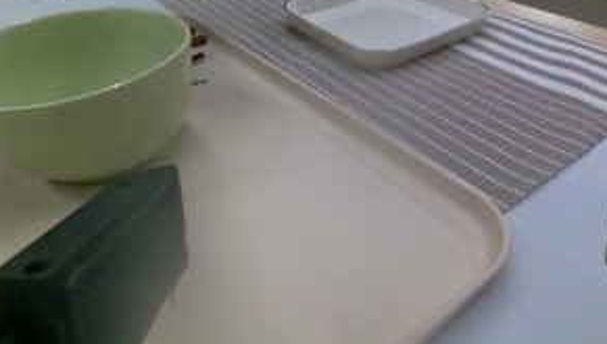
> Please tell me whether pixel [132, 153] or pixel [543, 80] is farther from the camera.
Pixel [543, 80]
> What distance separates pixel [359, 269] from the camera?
Roughly 199 mm
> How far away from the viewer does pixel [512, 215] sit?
Roughly 216 mm
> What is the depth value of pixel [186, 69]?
Roughly 251 mm
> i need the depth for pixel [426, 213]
Roughly 219 mm
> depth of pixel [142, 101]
Roughly 224 mm
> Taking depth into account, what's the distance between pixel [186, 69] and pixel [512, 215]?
Roughly 186 mm
